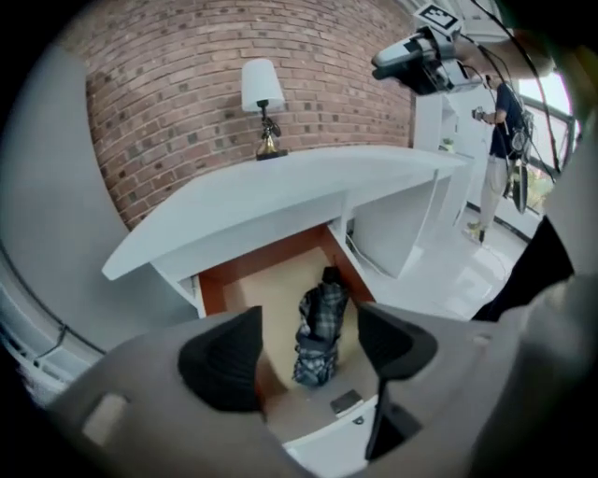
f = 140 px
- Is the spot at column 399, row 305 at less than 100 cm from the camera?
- Yes
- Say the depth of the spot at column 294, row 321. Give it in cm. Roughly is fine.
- About 27 cm
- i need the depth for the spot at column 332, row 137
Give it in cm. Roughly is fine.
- About 71 cm
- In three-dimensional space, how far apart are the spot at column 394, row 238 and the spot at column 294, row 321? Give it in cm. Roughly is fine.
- About 77 cm
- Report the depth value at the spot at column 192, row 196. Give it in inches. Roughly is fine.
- About 9 in
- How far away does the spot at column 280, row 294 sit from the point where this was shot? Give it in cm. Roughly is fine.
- About 30 cm
